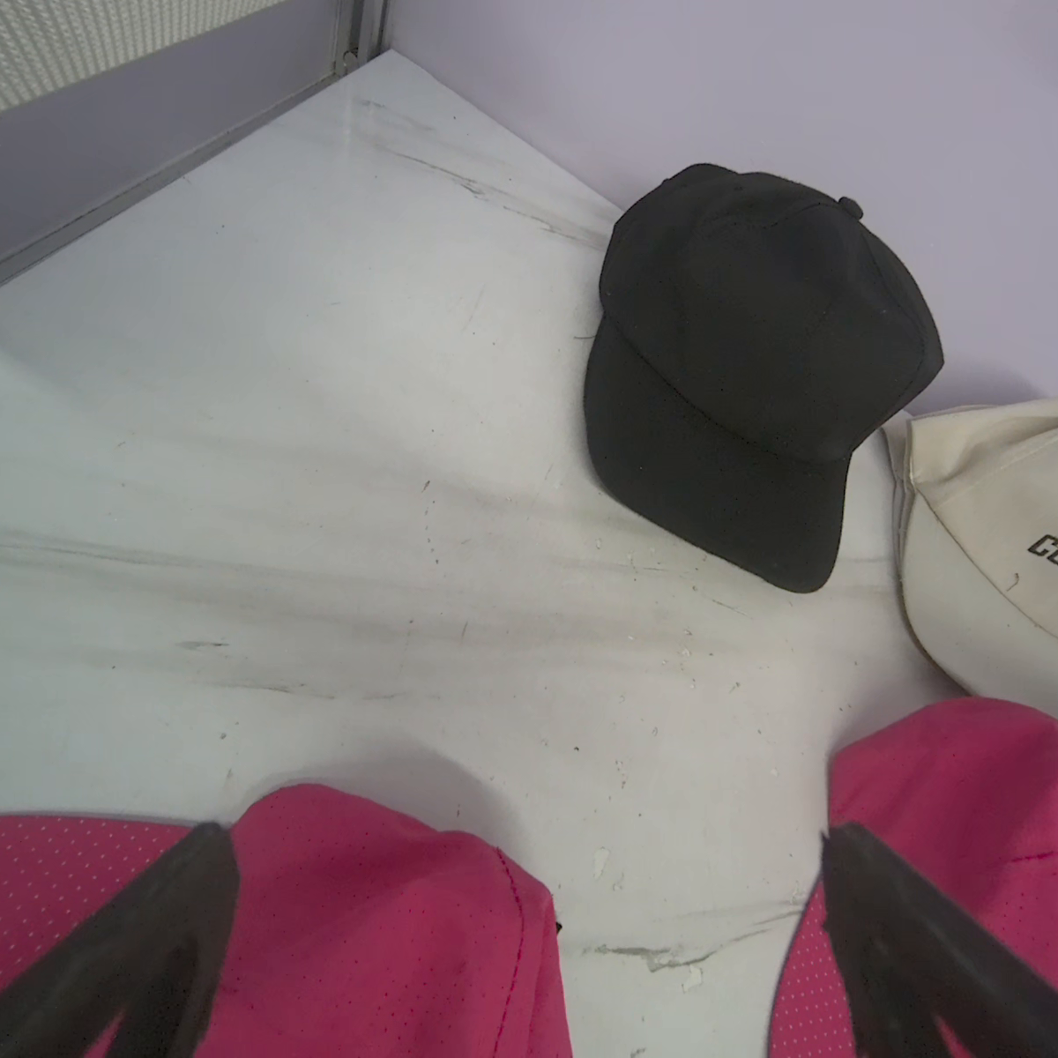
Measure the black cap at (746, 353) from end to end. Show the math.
Real span ≈ 20.5 cm
Endpoints: (656, 523), (830, 197)
Span in pixels = sqrt((830 - 656)^2 + (523 - 197)^2) = 370 px
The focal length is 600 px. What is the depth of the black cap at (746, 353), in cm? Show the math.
Distance from the camera = focal length * real span / span in pixels = 600 * 20.5 / 370 = 33.2 cm
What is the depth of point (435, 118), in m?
0.45
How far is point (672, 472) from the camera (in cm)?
32.5
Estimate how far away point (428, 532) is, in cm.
29.1
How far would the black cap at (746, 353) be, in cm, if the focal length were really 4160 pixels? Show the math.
Distance from the camera = focal length * real span / span in pixels = 4160 * 20.5 / 370 = 230.5 cm
